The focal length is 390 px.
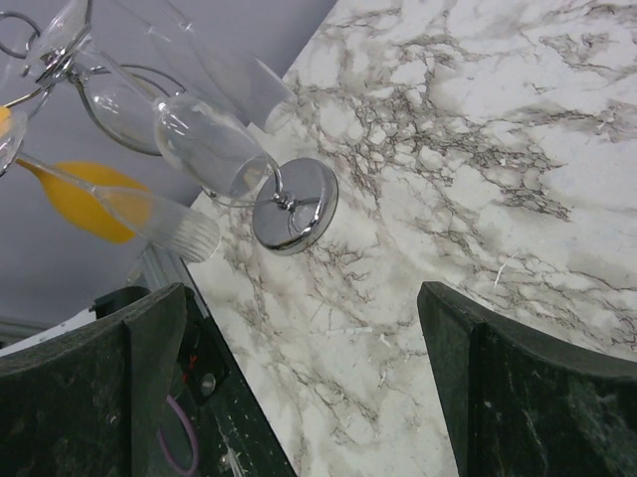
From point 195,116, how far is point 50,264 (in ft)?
1.891

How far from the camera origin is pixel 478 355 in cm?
9.5

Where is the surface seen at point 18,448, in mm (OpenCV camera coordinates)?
(-51, 35, 65)

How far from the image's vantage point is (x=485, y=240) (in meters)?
0.385

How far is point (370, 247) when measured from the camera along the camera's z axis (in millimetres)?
465

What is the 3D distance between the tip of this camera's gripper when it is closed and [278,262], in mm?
406

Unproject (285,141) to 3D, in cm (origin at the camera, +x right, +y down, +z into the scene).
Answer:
(-5.8, -16.1, 64.0)

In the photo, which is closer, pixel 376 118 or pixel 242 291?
pixel 376 118

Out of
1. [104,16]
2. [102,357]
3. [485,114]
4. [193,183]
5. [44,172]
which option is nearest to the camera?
[102,357]

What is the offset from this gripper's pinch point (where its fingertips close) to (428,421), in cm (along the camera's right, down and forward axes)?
(10.6, 14.9, 20.9)

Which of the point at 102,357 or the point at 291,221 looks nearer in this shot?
the point at 102,357

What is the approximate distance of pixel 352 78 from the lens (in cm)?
59.2

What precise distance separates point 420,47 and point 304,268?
1.112 ft

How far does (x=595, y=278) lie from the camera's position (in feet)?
1.044

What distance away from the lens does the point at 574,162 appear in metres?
0.359

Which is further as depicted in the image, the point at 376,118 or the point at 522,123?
the point at 376,118

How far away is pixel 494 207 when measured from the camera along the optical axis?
0.391 meters

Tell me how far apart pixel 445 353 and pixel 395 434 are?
0.297 m

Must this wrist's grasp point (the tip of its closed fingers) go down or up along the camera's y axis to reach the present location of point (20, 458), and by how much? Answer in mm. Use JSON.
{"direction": "down", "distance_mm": 19}

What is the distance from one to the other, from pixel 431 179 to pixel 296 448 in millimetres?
339

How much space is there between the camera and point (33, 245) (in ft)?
2.239

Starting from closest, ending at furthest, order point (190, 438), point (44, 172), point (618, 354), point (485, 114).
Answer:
point (618, 354), point (44, 172), point (485, 114), point (190, 438)

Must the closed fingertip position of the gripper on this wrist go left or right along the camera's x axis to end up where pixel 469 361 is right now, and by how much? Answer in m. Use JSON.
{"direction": "right", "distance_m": 0.045}

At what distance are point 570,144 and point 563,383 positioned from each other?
37.9 centimetres

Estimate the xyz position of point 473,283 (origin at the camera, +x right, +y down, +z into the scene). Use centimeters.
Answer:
(14.8, 4.2, 37.7)

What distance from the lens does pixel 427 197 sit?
441mm

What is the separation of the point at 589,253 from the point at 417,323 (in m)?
0.164
